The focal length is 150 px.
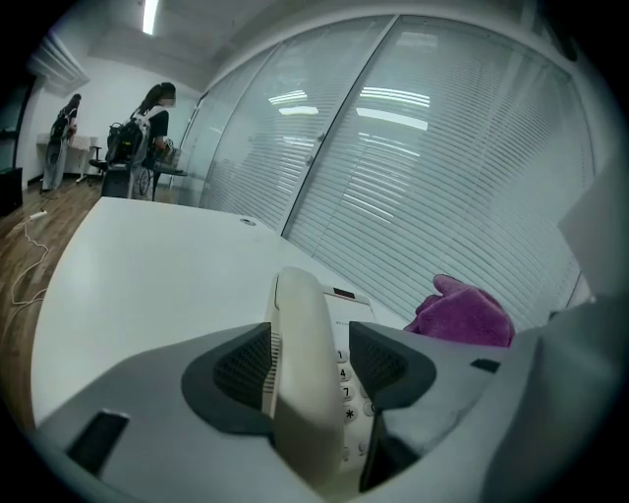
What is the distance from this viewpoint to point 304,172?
1.831 feet

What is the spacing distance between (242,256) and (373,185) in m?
0.464

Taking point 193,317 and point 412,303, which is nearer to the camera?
point 193,317

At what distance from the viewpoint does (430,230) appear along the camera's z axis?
379 millimetres

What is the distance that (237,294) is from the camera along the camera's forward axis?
0.789ft

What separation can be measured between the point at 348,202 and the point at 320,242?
0.586 ft

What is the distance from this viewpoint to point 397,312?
43.3 centimetres

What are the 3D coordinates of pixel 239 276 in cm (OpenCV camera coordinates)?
(-15.5, 5.5, 28.6)

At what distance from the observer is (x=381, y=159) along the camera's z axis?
43.9cm

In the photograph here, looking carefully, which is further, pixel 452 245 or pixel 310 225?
pixel 310 225

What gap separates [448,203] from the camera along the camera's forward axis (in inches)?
13.64

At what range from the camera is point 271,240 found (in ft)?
1.809

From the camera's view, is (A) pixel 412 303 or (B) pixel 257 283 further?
(A) pixel 412 303

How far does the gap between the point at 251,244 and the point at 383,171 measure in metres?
0.496

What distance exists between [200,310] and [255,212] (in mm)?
654

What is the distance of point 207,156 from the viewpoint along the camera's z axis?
114.5 cm

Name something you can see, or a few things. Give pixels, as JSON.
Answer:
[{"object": "handset", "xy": [296, 295]}]

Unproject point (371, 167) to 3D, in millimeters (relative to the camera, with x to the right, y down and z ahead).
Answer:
(201, -288, 459)
